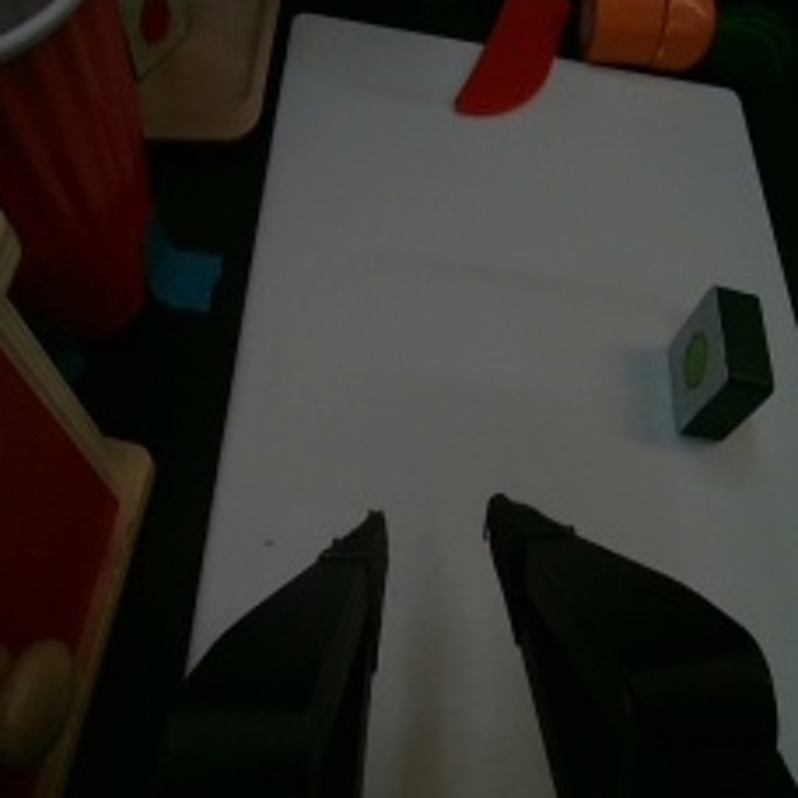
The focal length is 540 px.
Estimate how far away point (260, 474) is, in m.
0.21
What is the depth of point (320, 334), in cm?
23.8
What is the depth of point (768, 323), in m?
0.27
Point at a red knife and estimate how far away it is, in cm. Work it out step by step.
Location: (516, 61)
Opposite edges: (489, 40), (549, 69)
Span in pixels = √((549 − 489)² + (69 − 40)²) = 67 px
Physical span ≈ 3.8 cm
Distance from the camera = focal length × physical span / span in pixels = 540 × 3.8 / 67 = 30.6 cm
